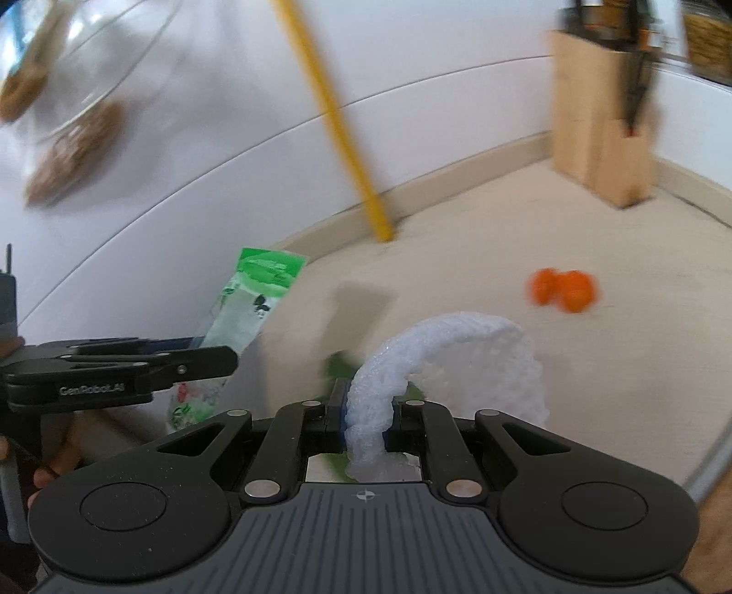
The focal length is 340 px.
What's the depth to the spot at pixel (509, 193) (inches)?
Close to 16.3 inches.

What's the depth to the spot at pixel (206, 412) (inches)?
Close to 8.6 inches.

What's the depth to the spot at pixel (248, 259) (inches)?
Close to 10.3 inches.

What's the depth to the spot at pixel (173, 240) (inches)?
Close to 15.0 inches.

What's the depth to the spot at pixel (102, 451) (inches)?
Close to 18.9 inches.

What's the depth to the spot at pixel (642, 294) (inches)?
Close to 9.1 inches.

